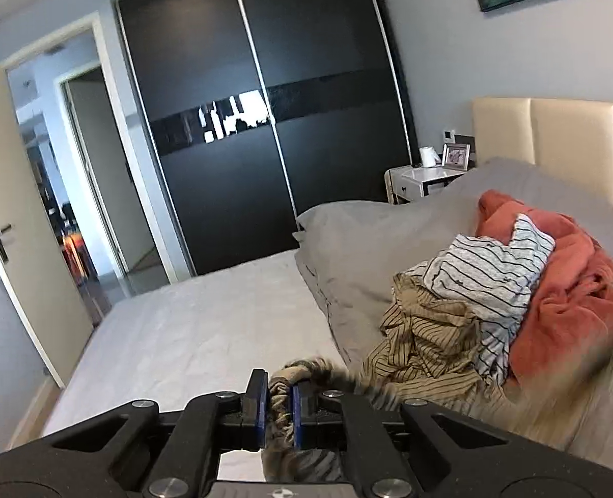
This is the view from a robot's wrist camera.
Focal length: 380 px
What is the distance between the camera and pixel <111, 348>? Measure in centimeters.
123.0cm.
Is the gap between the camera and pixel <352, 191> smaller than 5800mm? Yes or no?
Yes.
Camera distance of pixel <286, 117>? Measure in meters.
2.398m.
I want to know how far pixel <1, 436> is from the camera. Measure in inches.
48.3in.
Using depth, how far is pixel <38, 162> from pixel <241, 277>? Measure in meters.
3.164m.
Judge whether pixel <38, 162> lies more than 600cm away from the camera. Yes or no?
No.
